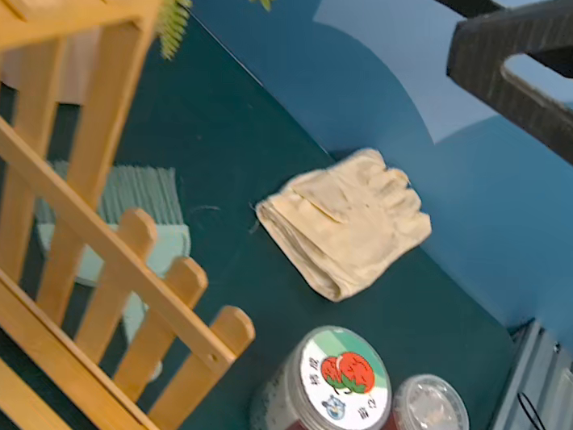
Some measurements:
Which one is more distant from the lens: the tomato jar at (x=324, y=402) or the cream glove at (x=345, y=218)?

That's the cream glove.

